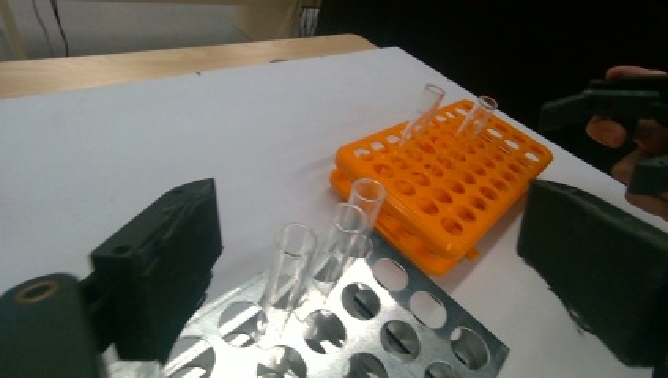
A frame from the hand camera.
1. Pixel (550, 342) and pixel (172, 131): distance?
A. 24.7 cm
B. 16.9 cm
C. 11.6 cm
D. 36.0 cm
D
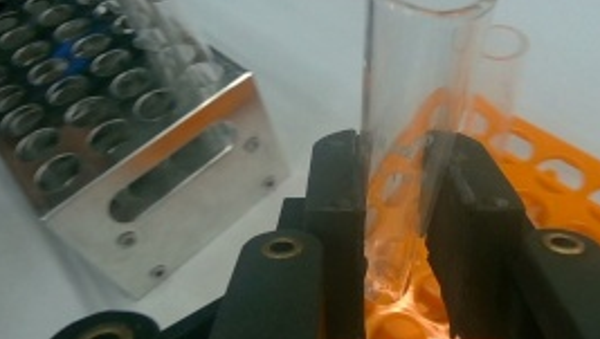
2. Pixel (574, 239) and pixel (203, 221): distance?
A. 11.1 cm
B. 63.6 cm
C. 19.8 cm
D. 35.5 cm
C
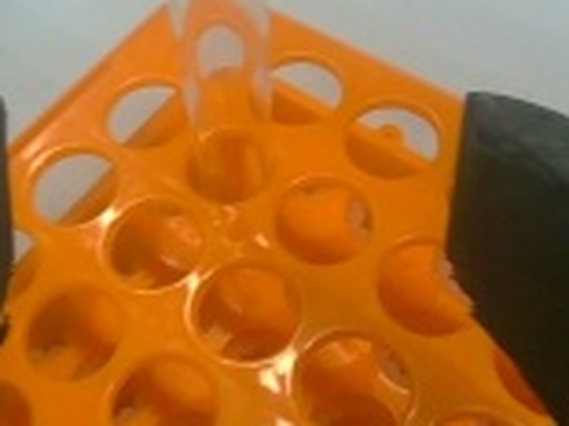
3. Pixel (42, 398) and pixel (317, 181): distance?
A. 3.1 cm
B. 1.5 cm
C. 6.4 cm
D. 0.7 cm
C
